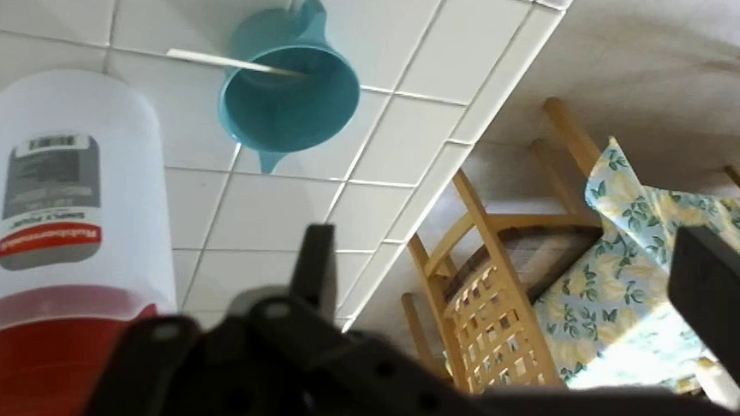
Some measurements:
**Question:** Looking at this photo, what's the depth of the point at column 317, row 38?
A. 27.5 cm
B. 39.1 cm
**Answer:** B

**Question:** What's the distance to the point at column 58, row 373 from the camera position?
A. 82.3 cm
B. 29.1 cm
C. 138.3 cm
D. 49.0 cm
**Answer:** B

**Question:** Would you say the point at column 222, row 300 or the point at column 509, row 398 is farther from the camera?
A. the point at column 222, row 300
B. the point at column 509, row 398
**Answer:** A

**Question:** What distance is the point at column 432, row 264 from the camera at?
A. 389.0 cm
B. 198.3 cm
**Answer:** B

